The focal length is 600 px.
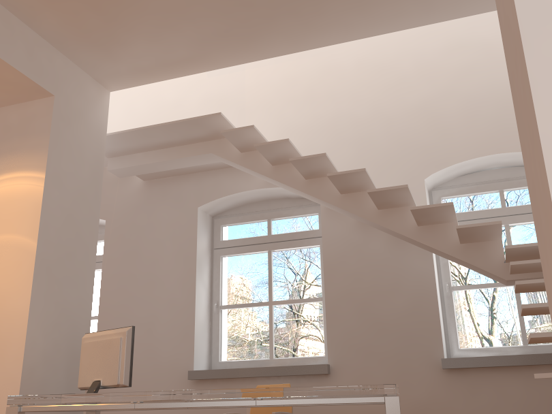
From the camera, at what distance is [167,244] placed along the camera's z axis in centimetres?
623

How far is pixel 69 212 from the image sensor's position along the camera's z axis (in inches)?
186

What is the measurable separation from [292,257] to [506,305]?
268 centimetres

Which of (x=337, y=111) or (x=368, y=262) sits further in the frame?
(x=337, y=111)

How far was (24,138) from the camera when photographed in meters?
4.69

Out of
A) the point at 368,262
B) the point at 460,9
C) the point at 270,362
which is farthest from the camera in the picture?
the point at 270,362

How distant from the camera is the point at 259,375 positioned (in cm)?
540

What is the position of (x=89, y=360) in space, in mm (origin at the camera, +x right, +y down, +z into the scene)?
(-1235, 1018, 4043)

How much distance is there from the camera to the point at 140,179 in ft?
21.6

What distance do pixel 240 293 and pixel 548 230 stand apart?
681 cm

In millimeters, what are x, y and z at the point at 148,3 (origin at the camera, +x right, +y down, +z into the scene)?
(-909, -1455, 4295)

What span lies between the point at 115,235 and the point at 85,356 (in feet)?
8.29

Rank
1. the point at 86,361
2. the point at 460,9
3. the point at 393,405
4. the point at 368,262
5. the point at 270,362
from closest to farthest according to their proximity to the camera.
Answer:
the point at 393,405 → the point at 86,361 → the point at 460,9 → the point at 368,262 → the point at 270,362

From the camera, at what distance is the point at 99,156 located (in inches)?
205

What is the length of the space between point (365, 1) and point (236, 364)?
141 inches

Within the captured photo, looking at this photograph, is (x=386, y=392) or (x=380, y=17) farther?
(x=380, y=17)

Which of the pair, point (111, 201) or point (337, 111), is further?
point (111, 201)

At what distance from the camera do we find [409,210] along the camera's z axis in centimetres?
478

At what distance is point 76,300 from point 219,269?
188 cm

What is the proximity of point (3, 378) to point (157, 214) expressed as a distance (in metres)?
2.59

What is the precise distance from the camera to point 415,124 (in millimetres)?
5698

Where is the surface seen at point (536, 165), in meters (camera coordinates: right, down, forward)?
(0.65, -0.10, 1.50)

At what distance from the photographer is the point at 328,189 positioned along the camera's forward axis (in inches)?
200
